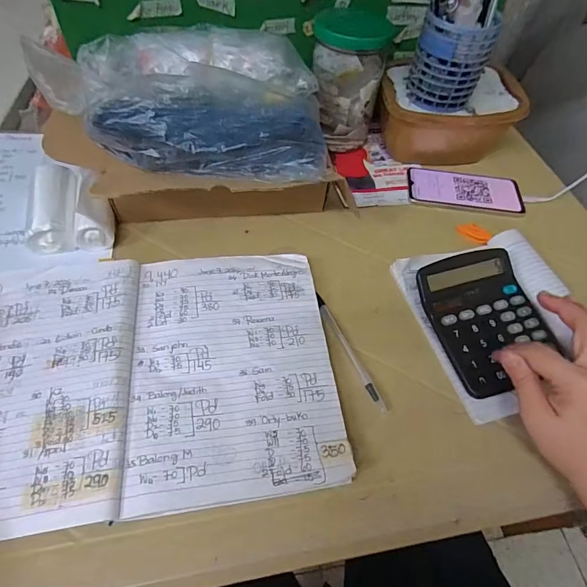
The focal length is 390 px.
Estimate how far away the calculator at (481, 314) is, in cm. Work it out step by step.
Edges: (435, 261), (513, 390)
Actual size ≈ 16.0 cm
Size in pixels = √((513 - 435)² + (390 - 261)²) = 151 px
Depth = focal length × actual size / size in pixels = 390 × 16.0 / 151 = 41.3 cm
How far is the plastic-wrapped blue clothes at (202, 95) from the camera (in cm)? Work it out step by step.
Edges: (85, 103), (319, 103)
Actual size ≈ 26.0 cm
Size in pixels = 319 - 85 = 234 px
Depth = focal length × actual size / size in pixels = 390 × 26.0 / 234 = 43.3 cm
